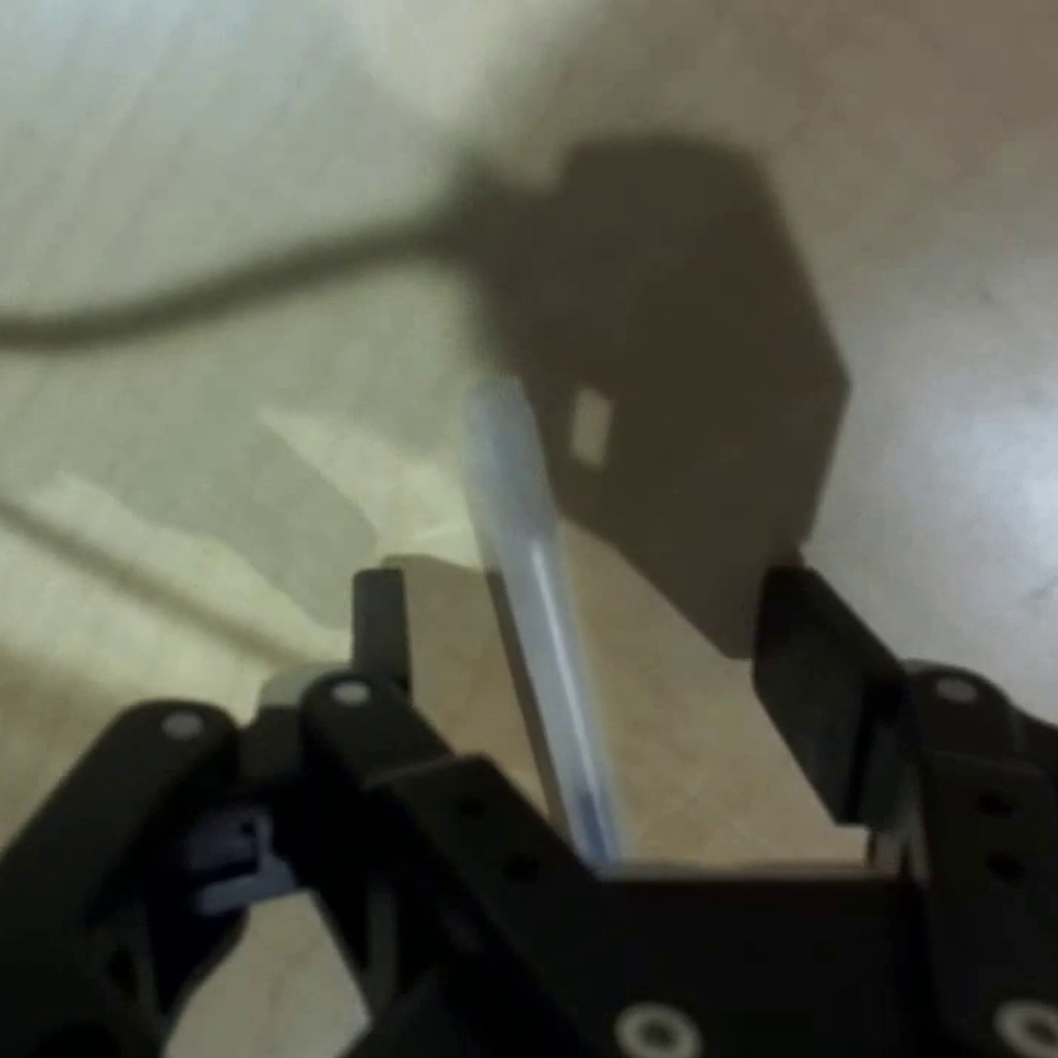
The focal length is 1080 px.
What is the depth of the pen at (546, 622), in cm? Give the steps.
Physical size: about 1.2 cm
Edge pixels: (504, 632), (577, 616)
Size in pixels = sqrt((577 - 504)^2 + (632 - 616)^2) = 75 px
Distance from the camera = focal length * physical size / size in pixels = 1080 * 1.2 / 75 = 17.3 cm
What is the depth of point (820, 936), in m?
0.089
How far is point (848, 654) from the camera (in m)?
0.137
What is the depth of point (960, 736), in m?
0.116
